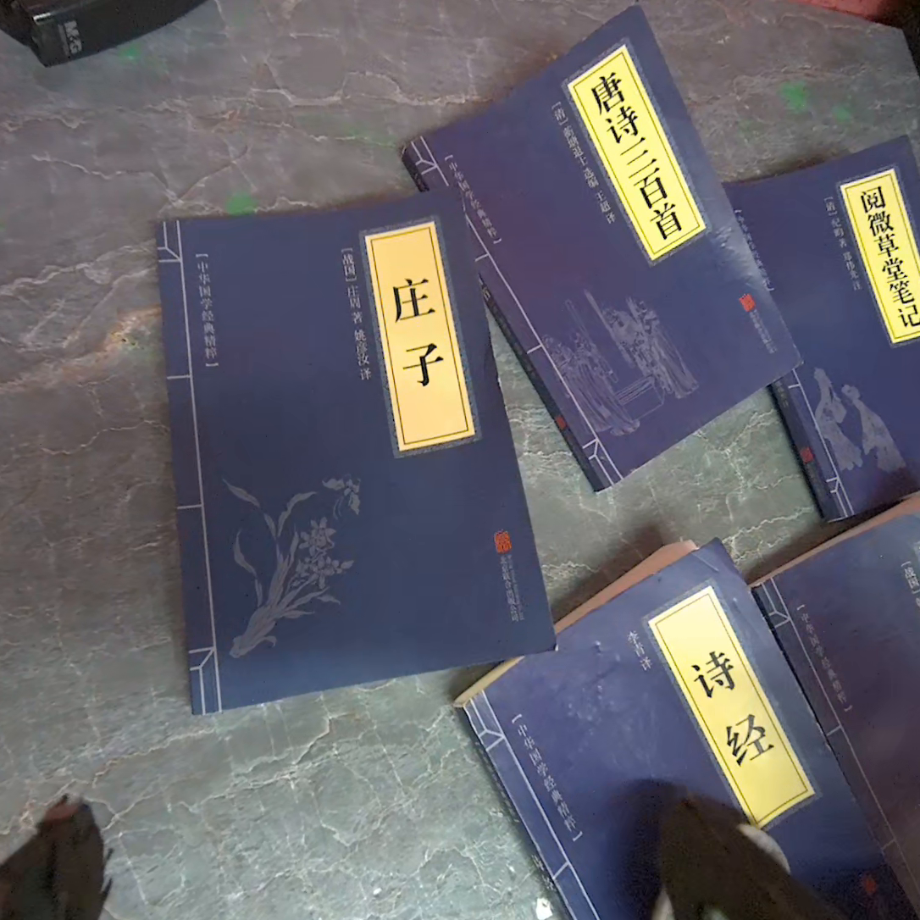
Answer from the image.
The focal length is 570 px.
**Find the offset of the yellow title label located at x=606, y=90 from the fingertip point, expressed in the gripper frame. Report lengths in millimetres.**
That's 111 millimeters right, 132 millimeters up and 277 millimeters forward.

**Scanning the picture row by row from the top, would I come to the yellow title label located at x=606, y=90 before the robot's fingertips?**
Yes.

